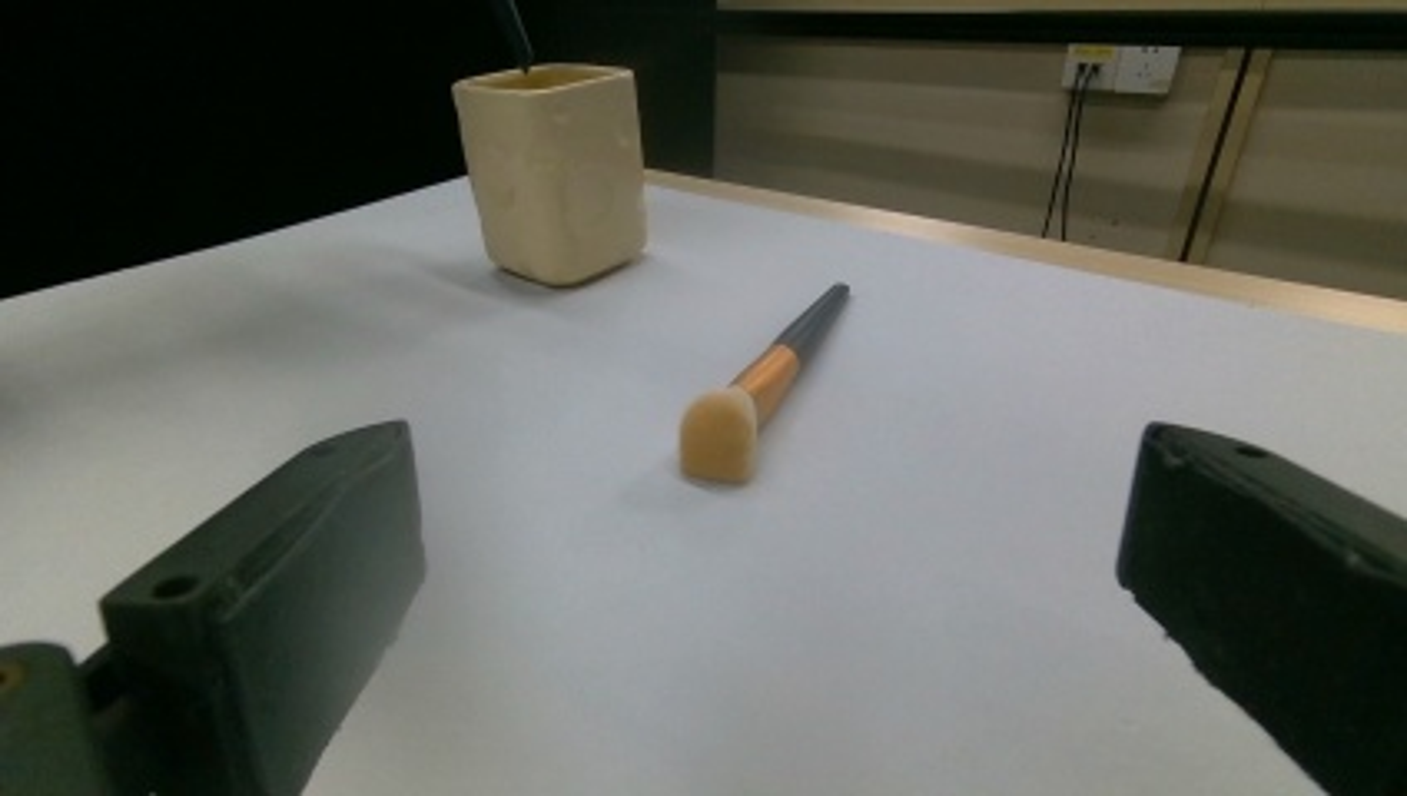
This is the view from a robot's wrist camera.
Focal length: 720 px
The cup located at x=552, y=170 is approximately 9.8 cm in width.
